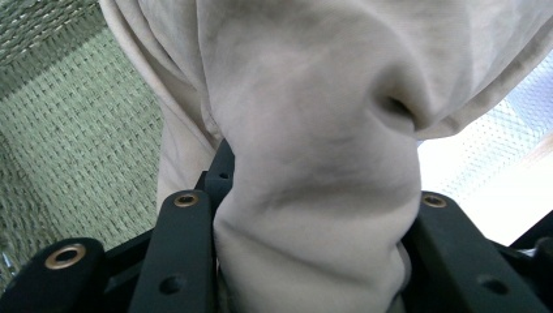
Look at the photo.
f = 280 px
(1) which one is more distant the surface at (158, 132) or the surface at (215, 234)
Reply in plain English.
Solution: It's the surface at (158, 132).
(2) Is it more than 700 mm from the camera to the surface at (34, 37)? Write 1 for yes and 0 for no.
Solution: 0
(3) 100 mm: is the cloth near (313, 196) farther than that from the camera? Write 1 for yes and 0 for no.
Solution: 0
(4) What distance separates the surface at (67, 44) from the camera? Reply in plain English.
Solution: Somewhere near 363 mm.
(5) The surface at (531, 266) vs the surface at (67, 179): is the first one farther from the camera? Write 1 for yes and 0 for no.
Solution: 0
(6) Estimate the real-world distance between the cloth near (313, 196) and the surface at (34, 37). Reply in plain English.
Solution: About 462 mm.
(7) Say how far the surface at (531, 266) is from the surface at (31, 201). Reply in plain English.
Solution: ~423 mm
